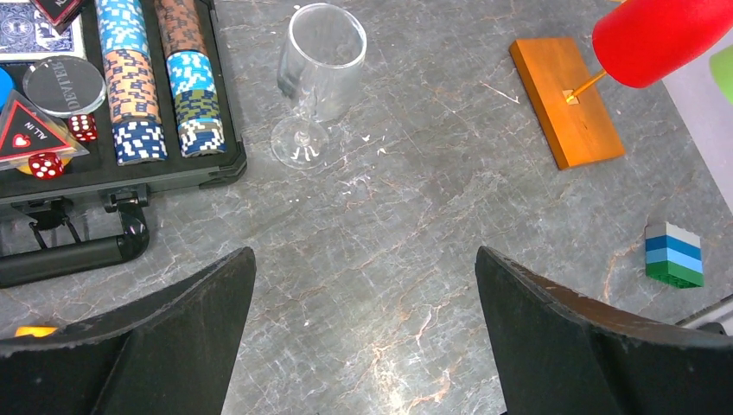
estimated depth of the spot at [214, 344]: 10.7 cm
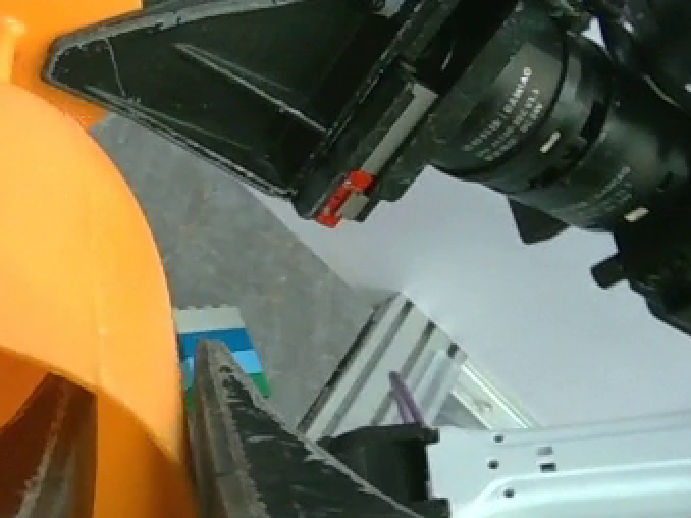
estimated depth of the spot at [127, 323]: 11.7 cm
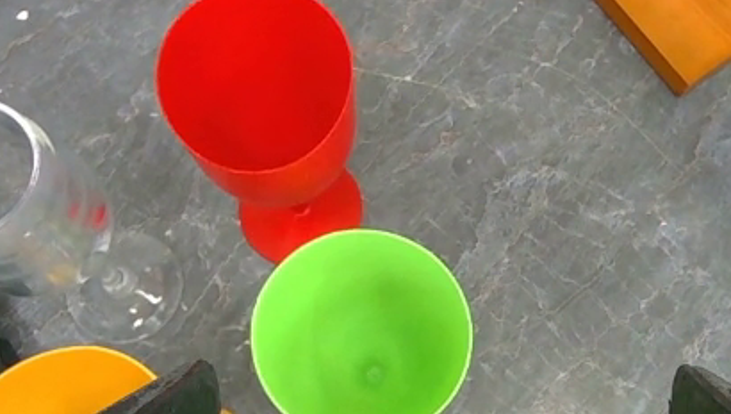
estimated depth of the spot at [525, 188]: 48.3 cm
